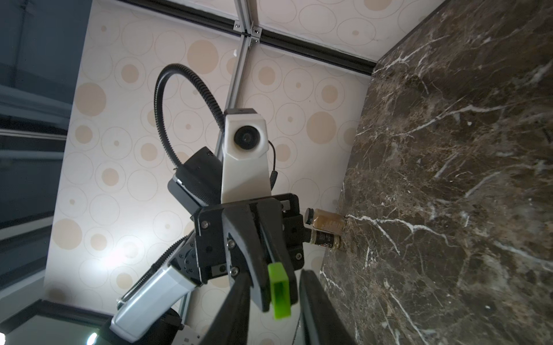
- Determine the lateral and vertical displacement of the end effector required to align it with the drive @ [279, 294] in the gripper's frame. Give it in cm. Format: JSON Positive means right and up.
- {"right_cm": 0.1, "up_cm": -0.4}
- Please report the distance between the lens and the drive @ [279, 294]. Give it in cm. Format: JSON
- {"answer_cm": 9.4}
